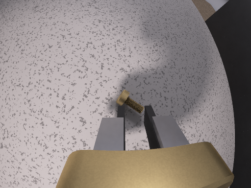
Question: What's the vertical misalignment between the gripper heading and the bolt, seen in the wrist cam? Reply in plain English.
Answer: In the tool frame, the up-or-down offset from the tool line to the bolt is 7 millimetres up.

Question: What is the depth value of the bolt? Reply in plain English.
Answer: Measured from the camera, the bolt is 140 millimetres away.

